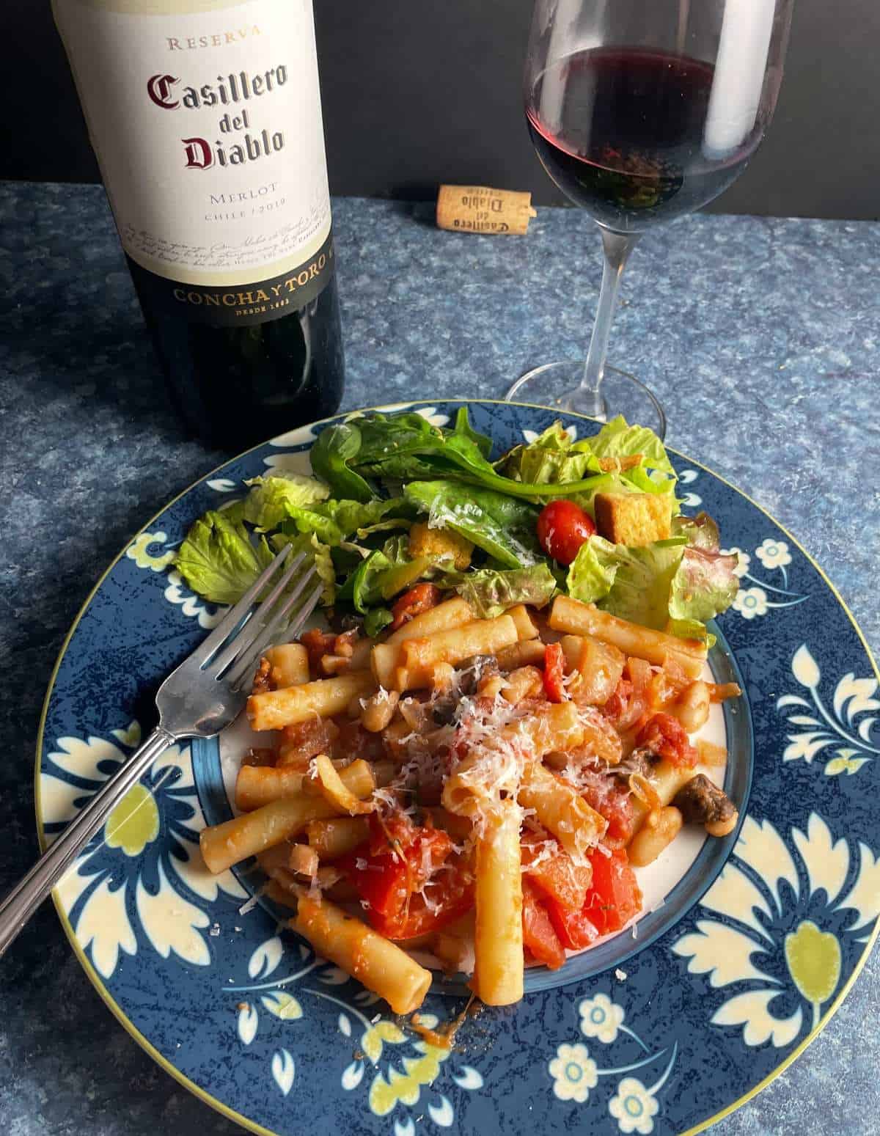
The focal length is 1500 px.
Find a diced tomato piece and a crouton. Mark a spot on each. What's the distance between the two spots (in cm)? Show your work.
Diced tomato piece: at (408, 878), depth ~ 44.6 cm
Crouton: at (633, 517), depth ~ 52.2 cm
Difference in the image plane ~ 13.4 cm
Depth difference = 52.2 - 44.6 = 7.6 cm
Distance = sqrt(difference in the image plane**2 + depth difference**2) = sqrt(13.4**2 + 7.6**2) = 15.4 cm
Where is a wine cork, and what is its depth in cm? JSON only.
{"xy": [484, 210], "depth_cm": 69.7}
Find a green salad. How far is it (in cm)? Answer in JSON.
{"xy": [476, 526], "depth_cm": 52.4}
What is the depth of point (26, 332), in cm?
65.3
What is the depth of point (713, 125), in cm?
47.4
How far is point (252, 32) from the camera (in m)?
0.446
